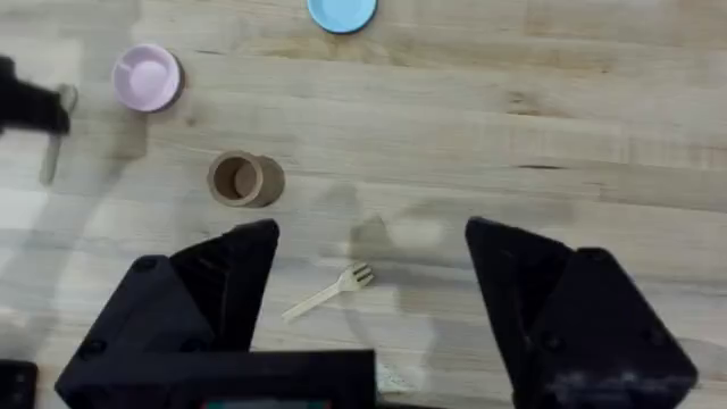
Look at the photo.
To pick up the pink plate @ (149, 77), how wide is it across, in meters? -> 0.084 meters.
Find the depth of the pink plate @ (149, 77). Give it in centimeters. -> 48.5 centimeters.
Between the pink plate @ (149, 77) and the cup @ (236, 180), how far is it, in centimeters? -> 16.6 centimeters.
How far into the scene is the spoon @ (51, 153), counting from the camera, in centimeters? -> 49.1 centimeters.
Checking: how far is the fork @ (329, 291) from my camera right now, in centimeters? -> 46.7 centimeters.
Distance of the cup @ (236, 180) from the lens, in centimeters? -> 46.0 centimeters.
